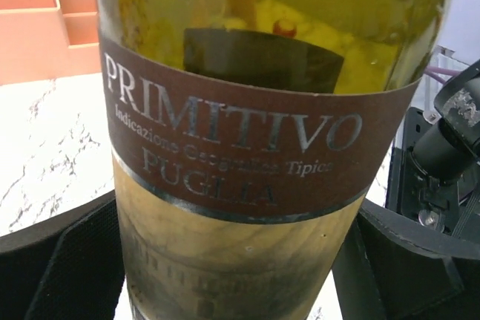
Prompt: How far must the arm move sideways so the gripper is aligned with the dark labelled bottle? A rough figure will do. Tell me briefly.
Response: Best guess: 0.01 m to the right.

